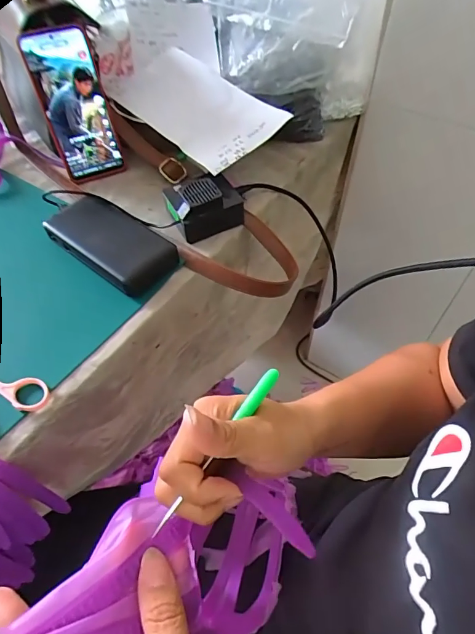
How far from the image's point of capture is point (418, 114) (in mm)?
603

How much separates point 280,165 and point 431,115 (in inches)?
9.33

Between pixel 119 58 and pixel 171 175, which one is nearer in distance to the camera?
pixel 171 175

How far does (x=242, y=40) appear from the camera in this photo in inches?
21.26

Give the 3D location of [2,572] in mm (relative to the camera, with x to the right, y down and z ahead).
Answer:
(-192, 208, 336)

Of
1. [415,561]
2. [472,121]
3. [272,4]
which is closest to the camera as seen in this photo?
[415,561]

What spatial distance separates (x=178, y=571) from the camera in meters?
0.225

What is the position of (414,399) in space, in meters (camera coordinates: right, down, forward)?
(0.152, 0.071, 0.352)

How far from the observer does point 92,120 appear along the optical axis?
519mm

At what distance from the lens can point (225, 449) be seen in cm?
21.6

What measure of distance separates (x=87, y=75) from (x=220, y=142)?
178 mm

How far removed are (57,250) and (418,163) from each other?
0.562 metres

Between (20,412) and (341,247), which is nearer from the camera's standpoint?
(20,412)

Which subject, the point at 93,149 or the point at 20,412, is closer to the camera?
the point at 20,412

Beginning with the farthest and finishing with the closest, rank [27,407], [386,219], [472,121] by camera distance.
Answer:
1. [386,219]
2. [472,121]
3. [27,407]

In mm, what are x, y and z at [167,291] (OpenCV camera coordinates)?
(-74, -27, 431)

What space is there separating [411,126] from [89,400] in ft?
1.933

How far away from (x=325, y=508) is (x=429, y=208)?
57.4cm

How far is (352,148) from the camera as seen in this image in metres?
0.698

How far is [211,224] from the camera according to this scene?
468 millimetres

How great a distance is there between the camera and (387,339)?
1167 mm

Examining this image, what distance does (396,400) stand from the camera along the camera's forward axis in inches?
13.69

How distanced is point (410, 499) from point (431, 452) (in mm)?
35
